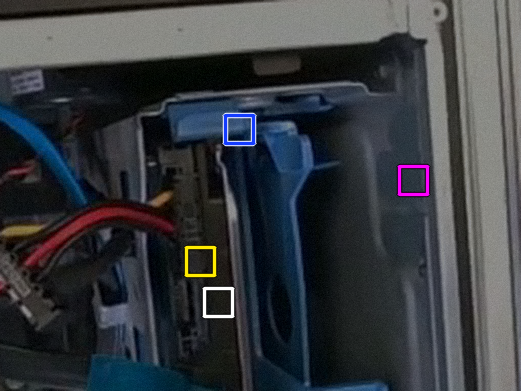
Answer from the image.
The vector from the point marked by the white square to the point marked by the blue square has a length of 4.4 centimetres.
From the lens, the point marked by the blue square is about 18.9 centimetres away.
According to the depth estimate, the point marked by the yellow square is 18.7 centimetres from the camera.
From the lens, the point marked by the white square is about 20.1 centimetres away.
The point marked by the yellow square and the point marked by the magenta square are 6.5 centimetres apart.
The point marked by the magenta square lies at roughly 21.8 centimetres from the camera.
